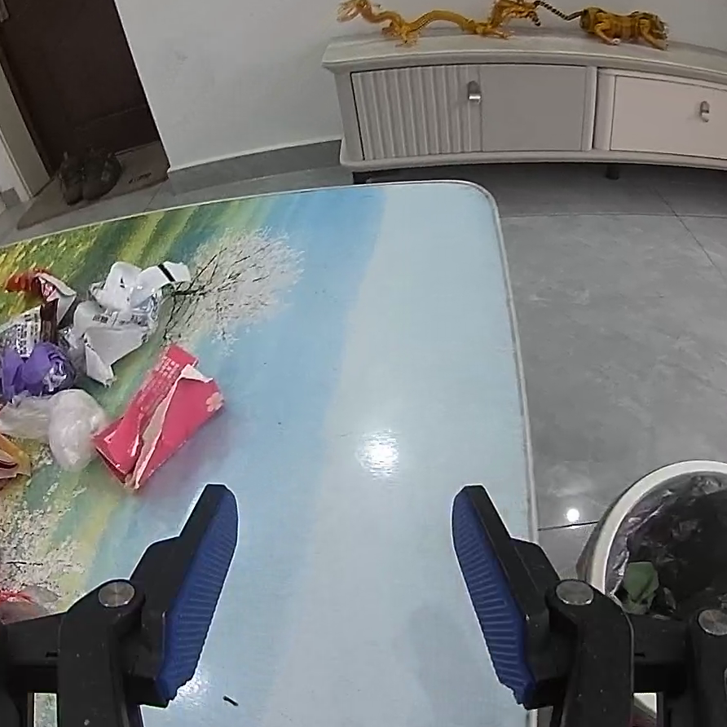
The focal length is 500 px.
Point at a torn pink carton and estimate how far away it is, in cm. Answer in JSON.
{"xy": [174, 400], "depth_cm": 23.0}
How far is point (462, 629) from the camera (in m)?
0.17
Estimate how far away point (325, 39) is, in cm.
115.8
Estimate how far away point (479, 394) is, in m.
0.24
